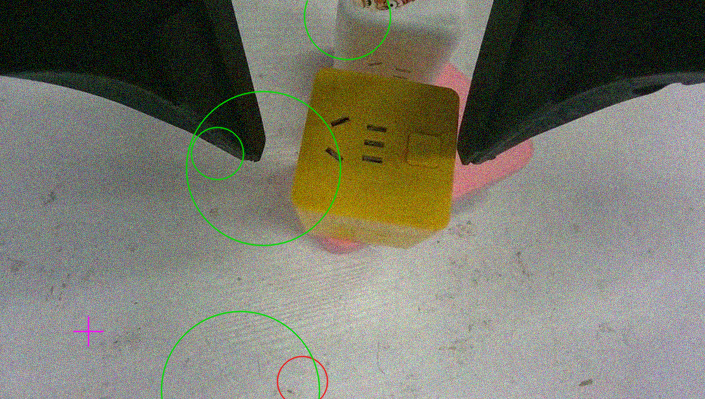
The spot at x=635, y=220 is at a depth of 29.6 cm.
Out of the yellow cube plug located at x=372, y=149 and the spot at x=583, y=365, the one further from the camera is the spot at x=583, y=365.
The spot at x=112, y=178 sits 18.8 cm from the camera.
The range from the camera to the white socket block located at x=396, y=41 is 15.9 cm.
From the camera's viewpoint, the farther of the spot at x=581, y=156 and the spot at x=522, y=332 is the spot at x=581, y=156.
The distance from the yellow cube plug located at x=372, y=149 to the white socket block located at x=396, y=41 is 6.0 cm.
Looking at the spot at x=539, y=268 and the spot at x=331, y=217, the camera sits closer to the spot at x=331, y=217.
